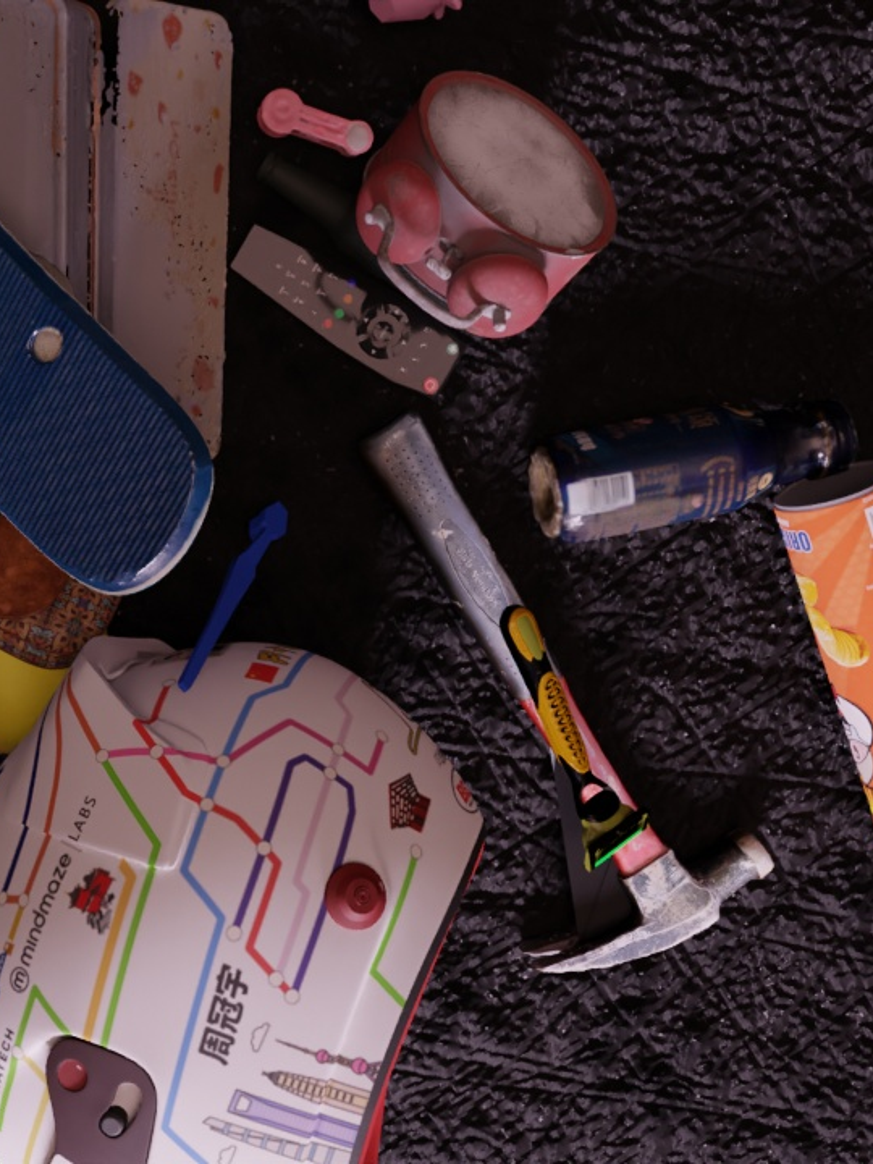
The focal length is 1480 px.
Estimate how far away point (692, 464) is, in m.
0.726
